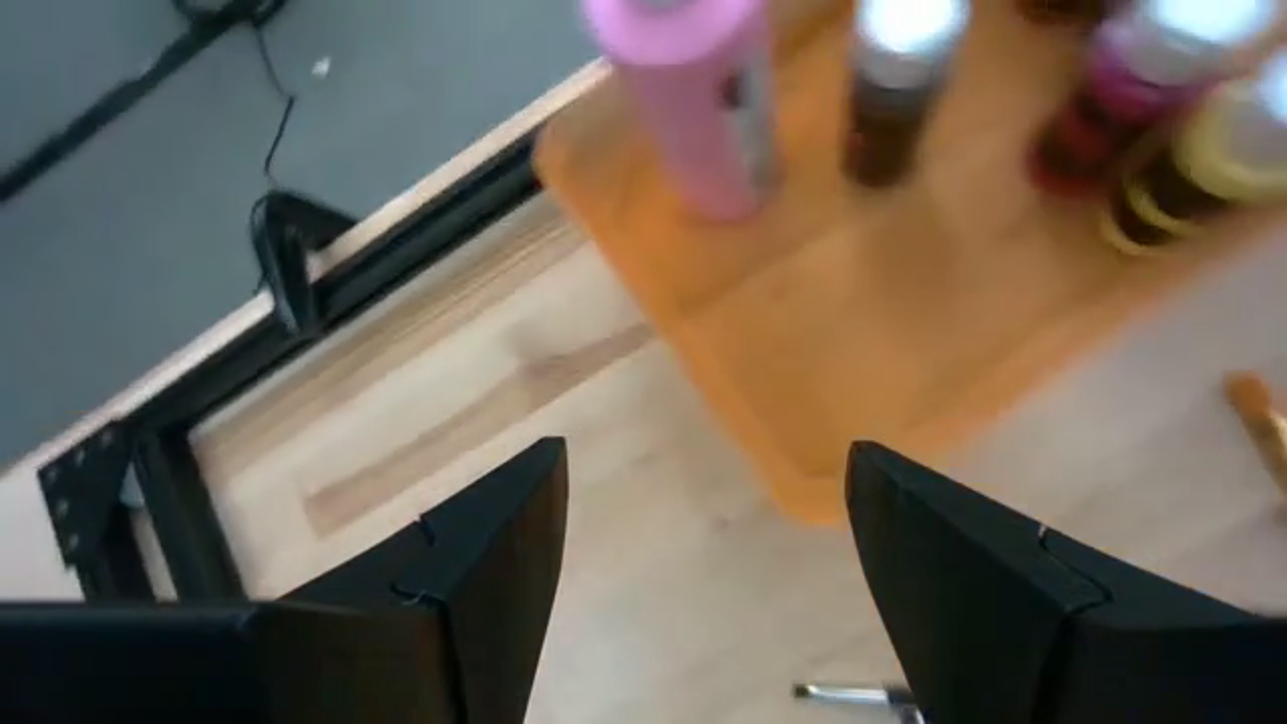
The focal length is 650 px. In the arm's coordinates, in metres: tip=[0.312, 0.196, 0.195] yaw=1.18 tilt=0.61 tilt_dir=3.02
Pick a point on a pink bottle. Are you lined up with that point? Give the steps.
Pink bottle: at (686, 47)
Spot straight below the gripper: (749, 507)
Gap right in the image ~ -0.007 m
Gap up in the image ~ 0.114 m
Image right, in the arm's axes = (cos(yaw), sin(yaw)) = (cos(1.18), sin(1.18)) = (0.381, 0.925)
Image up, in the arm's axes = (-sin(yaw), cos(yaw)) = (-0.925, 0.381)
Move = gap right * image right + gap up * image up = -0.007 * (0.381, 0.925) + 0.114 * (-0.925, 0.381) = (-0.108, 0.037) m
Goal = tip + move = (0.312, 0.196) + (-0.108, 0.037) = (0.204, 0.233) m
Distance to move = sqrt((-0.108)**2 + 0.037**2) = 0.114 m
Lined up (within 0.02 m)? 0.114 >= 0.02, so no
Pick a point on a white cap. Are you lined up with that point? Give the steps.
White cap: at (895, 51)
Spot straight below the gripper: (749, 507)
Gap right in the image ~ 0.052 m
Gap up in the image ~ 0.129 m
Image right, in the arm's axes = (cos(yaw), sin(yaw)) = (cos(1.18), sin(1.18)) = (0.381, 0.925)
Image up, in the arm's axes = (-sin(yaw), cos(yaw)) = (-0.925, 0.381)
Move = gap right * image right + gap up * image up = 0.052 * (0.381, 0.925) + 0.129 * (-0.925, 0.381) = (-0.100, 0.097) m
Goal = tip + move = (0.312, 0.196) + (-0.100, 0.097) = (0.212, 0.293) m
Distance to move = sqrt((-0.100)**2 + 0.097**2) = 0.139 m
Lined up (within 0.02 m)? 0.139 >= 0.02, so no
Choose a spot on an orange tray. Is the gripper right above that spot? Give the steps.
Orange tray: at (869, 312)
Spot straight below the gripper: (749, 507)
Gap right in the image ~ 0.055 m
Gap up in the image ~ 0.082 m
Image right, in the arm's axes = (cos(yaw), sin(yaw)) = (cos(1.18), sin(1.18)) = (0.381, 0.925)
Image up, in the arm's axes = (-sin(yaw), cos(yaw)) = (-0.925, 0.381)
Move = gap right * image right + gap up * image up = 0.055 * (0.381, 0.925) + 0.082 * (-0.925, 0.381) = (-0.055, 0.082) m
Goal = tip + move = (0.312, 0.196) + (-0.055, 0.082) = (0.257, 0.278) m
Distance to move = sqrt((-0.055)**2 + 0.082**2) = 0.099 m
Lined up (within 0.02 m)? 0.099 >= 0.02, so no
